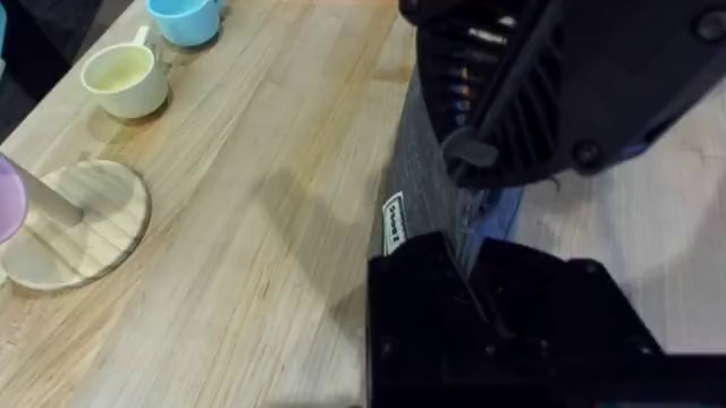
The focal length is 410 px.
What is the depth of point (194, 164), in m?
0.319
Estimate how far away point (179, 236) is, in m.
0.288
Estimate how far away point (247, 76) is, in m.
0.364
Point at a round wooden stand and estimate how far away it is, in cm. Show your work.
Position in the image: (64, 251)
Endpoints: (49, 289), (116, 163)
Apparent span = sqrt((116 - 49)**2 + (289 - 163)**2) = 143 px
Actual span ~ 9.8 cm
Distance from the camera = focal length * actual span / apparent span = 410 * 9.8 / 143 = 28.1 cm
